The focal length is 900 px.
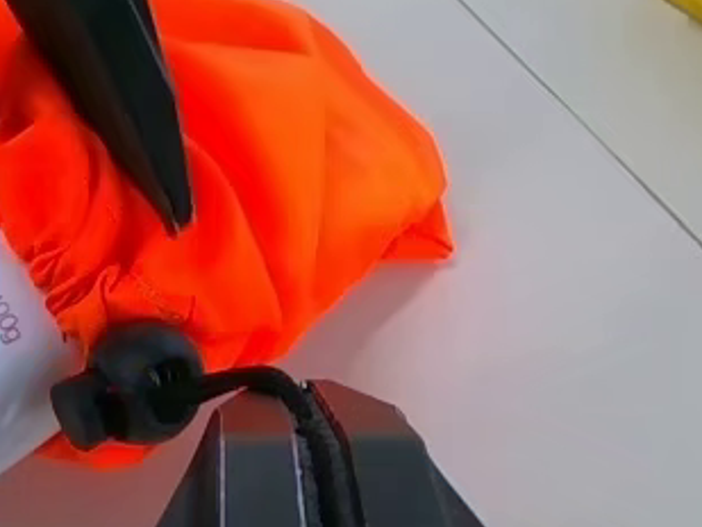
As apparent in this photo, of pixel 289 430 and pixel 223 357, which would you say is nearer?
pixel 289 430

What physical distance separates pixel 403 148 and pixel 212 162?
3.33 inches

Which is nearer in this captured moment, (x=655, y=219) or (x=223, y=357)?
(x=223, y=357)

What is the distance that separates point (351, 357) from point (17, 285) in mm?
101

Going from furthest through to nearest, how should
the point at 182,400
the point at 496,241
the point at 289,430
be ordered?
the point at 496,241 → the point at 182,400 → the point at 289,430

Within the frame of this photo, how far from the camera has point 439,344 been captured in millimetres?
230

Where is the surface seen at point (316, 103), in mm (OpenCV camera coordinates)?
(-7, -32, 187)

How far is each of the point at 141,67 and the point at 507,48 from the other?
0.779 feet

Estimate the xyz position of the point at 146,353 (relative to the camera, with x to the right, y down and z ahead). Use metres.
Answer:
(-0.028, 0.012, 0.123)

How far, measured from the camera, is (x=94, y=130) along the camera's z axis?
141 mm

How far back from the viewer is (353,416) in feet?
0.268

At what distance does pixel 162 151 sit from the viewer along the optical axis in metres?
0.134

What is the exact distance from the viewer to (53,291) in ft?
0.428

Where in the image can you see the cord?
[264,375]

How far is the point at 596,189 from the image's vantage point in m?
0.305

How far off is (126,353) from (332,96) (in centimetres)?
11.0

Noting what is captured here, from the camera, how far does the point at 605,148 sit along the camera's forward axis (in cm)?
32.4

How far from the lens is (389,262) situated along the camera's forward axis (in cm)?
24.2
